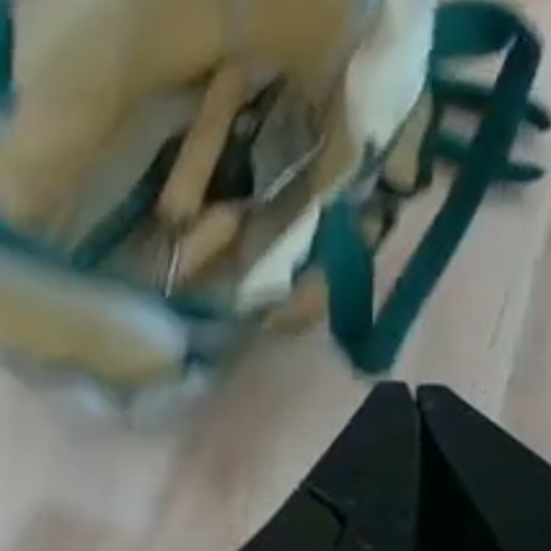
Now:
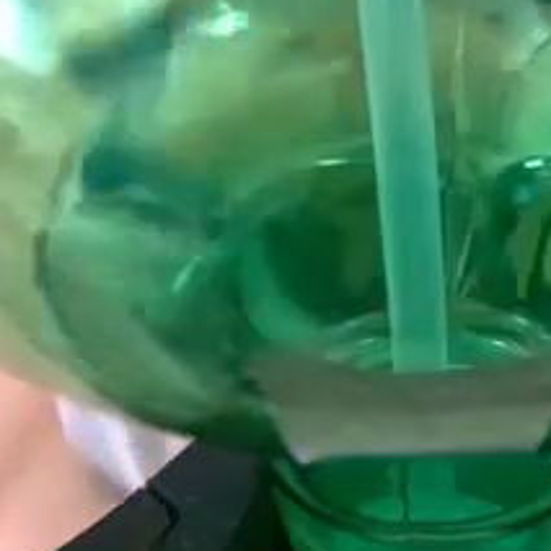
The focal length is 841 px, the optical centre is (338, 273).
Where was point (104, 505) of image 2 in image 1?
[42, 378]
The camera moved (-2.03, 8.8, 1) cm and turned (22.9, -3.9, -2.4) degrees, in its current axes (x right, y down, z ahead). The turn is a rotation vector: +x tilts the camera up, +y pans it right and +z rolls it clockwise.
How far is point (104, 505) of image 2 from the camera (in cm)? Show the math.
In image 1: (42, 378)
Lens distortion: small
With the camera's turn undone = (42, 378) rotated by (-22.9, 3.9, 2.4) degrees = (57, 738)
Parallax in y = 738 - 505 = 233 px
Pixels from centre = 738 - 273 = 465 px
Depth = (focal length * move down - pixels from centre * move ahead) / parallax = (841 * 8.8 - 465 * 1) / 233 = (7400.8 - 465) / 233 = 6935.8 / 233 = 29.8 cm
